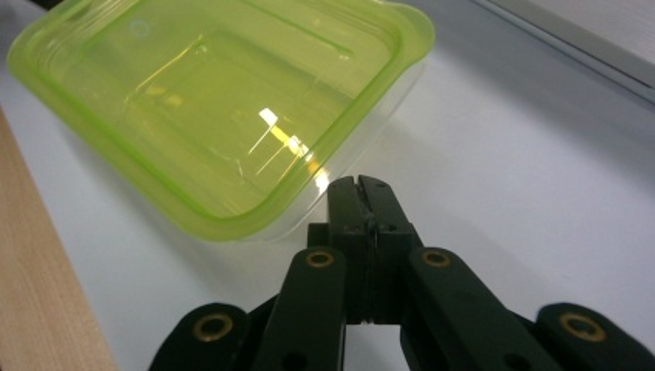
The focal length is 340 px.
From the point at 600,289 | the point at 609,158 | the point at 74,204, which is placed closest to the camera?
the point at 600,289

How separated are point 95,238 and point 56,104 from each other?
6.5 cm

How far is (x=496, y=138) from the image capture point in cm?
15.8

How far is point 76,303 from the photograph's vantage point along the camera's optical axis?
154mm

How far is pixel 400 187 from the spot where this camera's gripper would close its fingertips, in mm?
48

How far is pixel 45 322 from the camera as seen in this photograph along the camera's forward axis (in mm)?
153

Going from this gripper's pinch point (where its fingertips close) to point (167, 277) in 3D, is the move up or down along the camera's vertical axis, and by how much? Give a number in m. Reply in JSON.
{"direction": "down", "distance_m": 0.034}

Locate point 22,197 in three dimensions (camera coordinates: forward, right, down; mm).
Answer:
(186, -170, 7)

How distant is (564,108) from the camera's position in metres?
0.160

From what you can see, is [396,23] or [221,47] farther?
[221,47]

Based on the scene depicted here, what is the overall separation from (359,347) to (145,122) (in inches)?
6.24

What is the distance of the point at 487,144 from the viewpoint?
0.517 ft

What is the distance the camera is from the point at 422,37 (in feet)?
0.410

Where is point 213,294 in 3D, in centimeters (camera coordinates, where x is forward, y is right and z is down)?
(14.2, -4.8, 4.6)

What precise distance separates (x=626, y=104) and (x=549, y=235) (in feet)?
0.260

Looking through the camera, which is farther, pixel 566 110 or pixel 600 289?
pixel 566 110

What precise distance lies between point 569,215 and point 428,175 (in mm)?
59

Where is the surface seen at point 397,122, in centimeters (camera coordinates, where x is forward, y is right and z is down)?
(16.8, 3.5, -3.1)

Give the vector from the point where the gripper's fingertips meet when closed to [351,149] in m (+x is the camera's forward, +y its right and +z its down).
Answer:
(0.052, 0.003, -0.024)

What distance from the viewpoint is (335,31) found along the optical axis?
19.8cm

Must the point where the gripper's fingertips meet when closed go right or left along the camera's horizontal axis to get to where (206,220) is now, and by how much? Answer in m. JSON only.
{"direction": "left", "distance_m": 0.045}

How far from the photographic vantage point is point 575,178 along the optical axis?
0.146 m

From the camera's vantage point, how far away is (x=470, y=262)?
0.136 meters

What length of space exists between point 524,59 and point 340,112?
0.329ft

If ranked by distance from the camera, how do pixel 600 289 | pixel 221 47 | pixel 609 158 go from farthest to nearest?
pixel 221 47 → pixel 609 158 → pixel 600 289

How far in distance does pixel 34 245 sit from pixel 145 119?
85 mm

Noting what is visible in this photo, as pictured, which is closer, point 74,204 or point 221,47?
point 74,204
